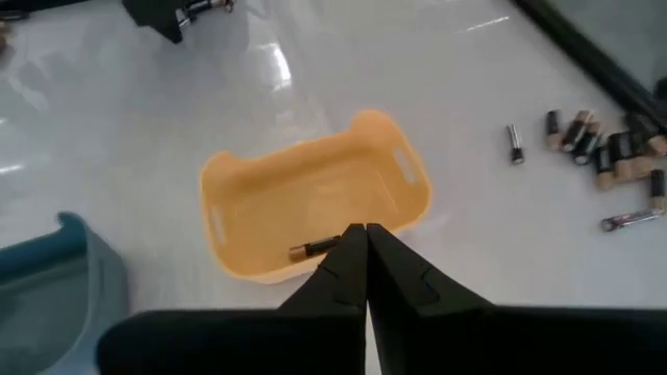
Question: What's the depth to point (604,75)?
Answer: approximately 35 cm

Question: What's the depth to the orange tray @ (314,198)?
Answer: approximately 29 cm

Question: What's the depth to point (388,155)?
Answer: approximately 28 cm

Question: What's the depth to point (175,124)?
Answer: approximately 34 cm

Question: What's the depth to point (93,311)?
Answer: approximately 20 cm

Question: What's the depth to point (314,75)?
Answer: approximately 37 cm

